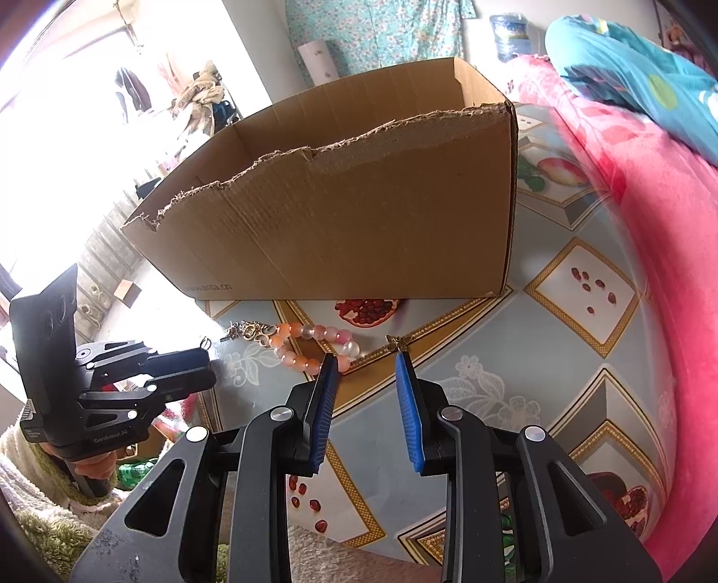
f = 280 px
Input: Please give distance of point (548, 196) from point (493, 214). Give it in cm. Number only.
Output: 13.9
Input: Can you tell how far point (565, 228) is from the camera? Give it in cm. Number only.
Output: 16.5
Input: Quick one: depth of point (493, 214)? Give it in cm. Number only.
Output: 10.7
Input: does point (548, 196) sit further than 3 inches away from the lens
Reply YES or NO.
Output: YES.
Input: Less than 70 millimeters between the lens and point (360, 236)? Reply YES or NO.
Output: NO.
